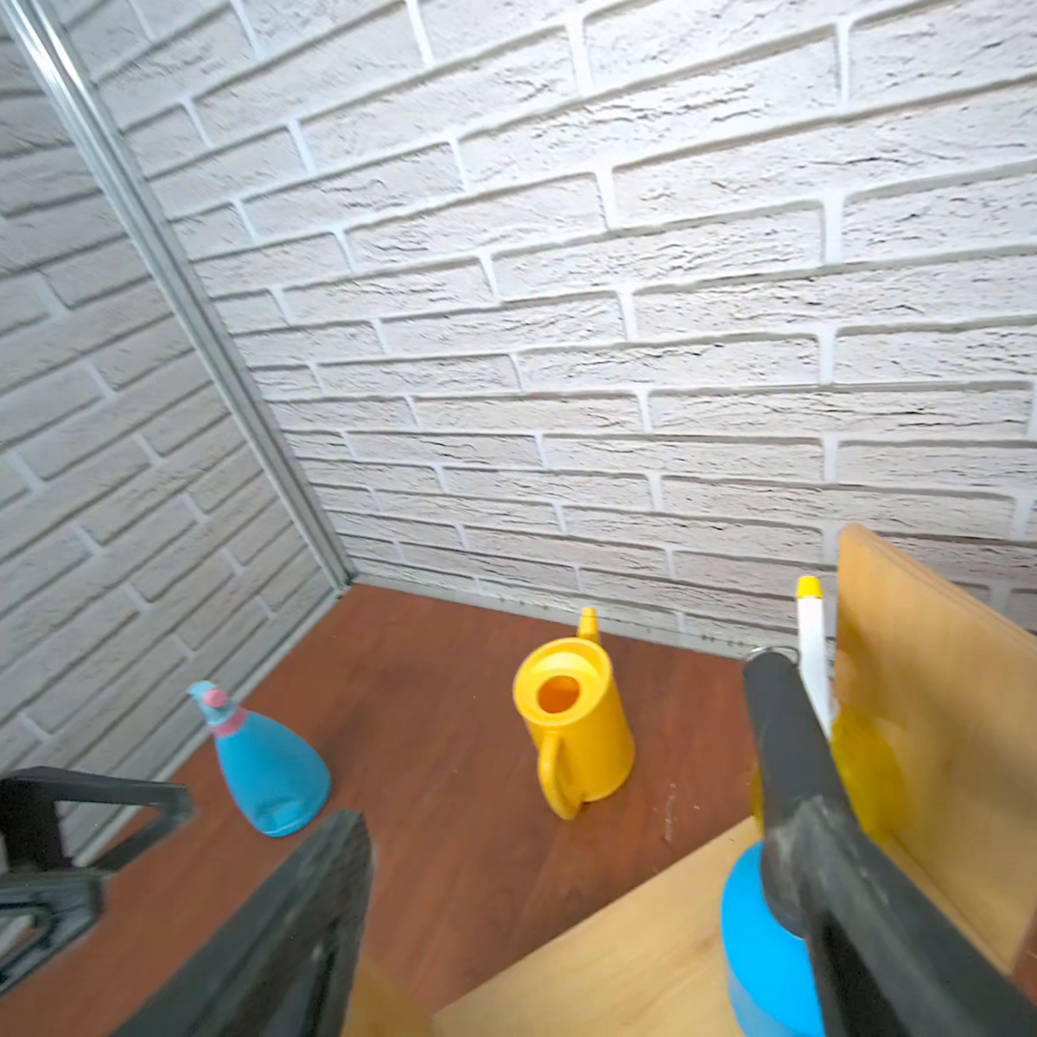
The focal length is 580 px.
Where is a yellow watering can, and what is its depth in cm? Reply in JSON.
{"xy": [566, 696], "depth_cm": 56.4}
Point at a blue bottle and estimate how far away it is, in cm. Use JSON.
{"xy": [278, 779], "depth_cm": 60.3}
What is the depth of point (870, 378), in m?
0.48
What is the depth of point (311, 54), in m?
0.52
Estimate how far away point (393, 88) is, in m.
0.51
